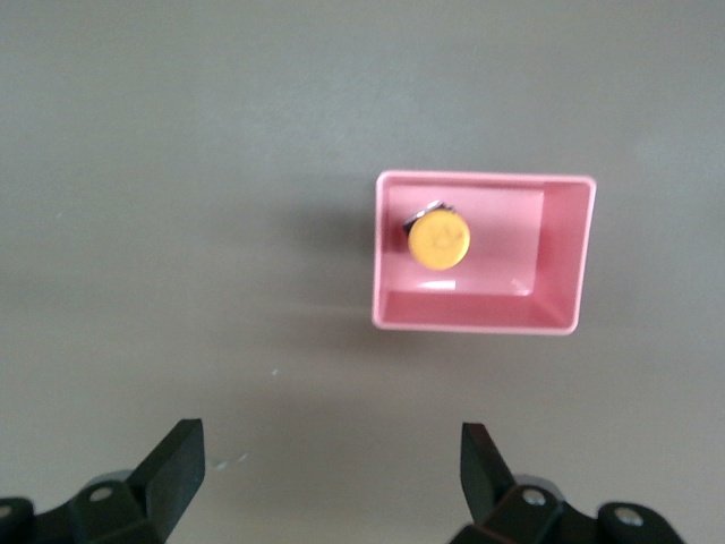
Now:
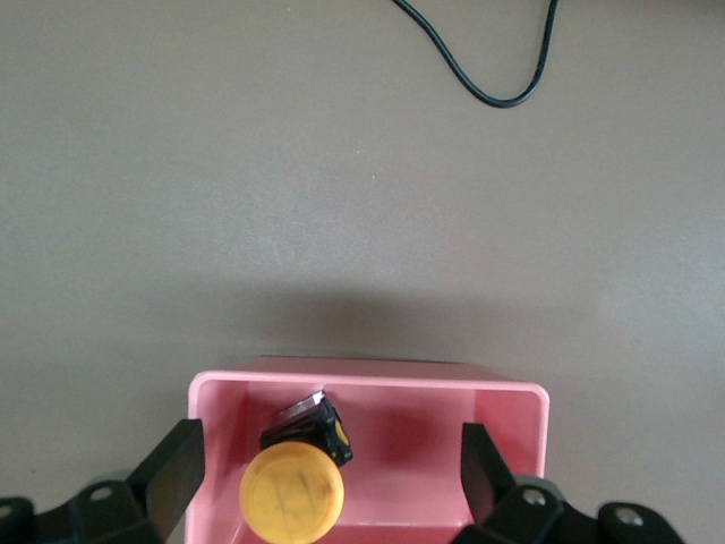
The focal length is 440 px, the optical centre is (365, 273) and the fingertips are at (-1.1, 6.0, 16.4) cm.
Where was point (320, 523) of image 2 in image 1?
[456, 254]
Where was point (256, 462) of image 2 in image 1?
[418, 221]
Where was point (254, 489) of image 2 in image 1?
[419, 235]
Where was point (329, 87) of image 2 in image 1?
out of view
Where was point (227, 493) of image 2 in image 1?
[384, 262]
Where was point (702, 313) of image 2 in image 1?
[718, 147]
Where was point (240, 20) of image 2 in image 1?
out of view
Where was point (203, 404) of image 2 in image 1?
[383, 193]
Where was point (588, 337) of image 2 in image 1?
[627, 164]
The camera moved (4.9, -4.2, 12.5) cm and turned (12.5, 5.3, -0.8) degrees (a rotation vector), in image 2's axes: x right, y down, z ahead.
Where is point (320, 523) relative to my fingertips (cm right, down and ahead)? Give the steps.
Match in image 1: (456, 254)
Lens distortion: small
Corrected for the turn = (456, 254) rotated by (-12.5, -5.3, 0.8) degrees = (415, 351)
Shift in y = 351 - 523 = -172 px
Pixels from centre = 351 - 273 = 78 px
Depth = (focal length · move down - pixels from centre · move ahead) / shift = (440 · (-4.2) - 78 · 12.5) / (-172) = (-1848 - 975) / (-172) = -2823 / (-172) = 16.4 cm
Right of the camera = (x - centre x) · depth / focal length = (320 - 365) · 16.4 / 440 = -1.7 cm
Down from the camera = (y - centre y) · depth / focal length = (523 - 273) · 16.4 / 440 = 9.3 cm
Offset = (right, down, depth) - fingertips = (-1.7, 9.3, 16.4) - (-1.1, 6.0, 16.4) = (-0.6, 3.3, 0.0) cm
Is that point where the fingertips would close? no
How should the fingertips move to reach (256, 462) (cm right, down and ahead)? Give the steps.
Match in image 1: (418, 221)
Lens distortion: small
Corrected for the turn = (418, 221) rotated by (-12.5, -5.3, 0.8) degrees = (377, 318)
Shift in y = 318 - 462 = -144 px
Pixels from centre = 318 - 273 = 45 px
Depth = (focal length · move down - pixels from centre · move ahead) / shift = (440 · (-4.2) - 45 · 12.5) / (-144) = (-1848 - 562.5) / (-144) = -2410.5 / (-144) = 16.7 cm
Right of the camera = (x - centre x) · depth / focal length = (256 - 365) · 16.7 / 440 = -4.1 cm
Down from the camera = (y - centre y) · depth / focal length = (462 - 273) · 16.7 / 440 = 7.2 cm
Offset = (right, down, depth) - fingertips = (-4.1, 7.2, 16.7) - (-1.1, 6.0, 16.4) = (-3.0, 1.2, 0.3) cm
Is that point where the fingertips would close? maybe
